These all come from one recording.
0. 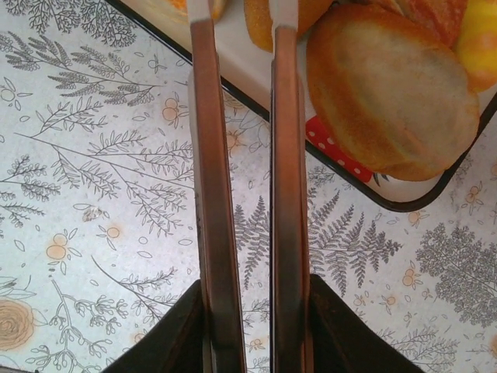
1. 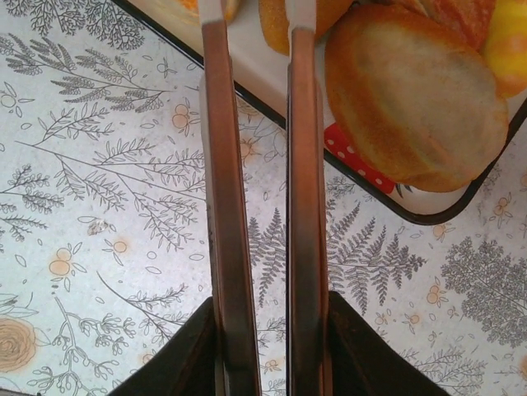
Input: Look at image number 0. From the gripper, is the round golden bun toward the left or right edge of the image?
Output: right
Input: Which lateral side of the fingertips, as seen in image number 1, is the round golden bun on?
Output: right
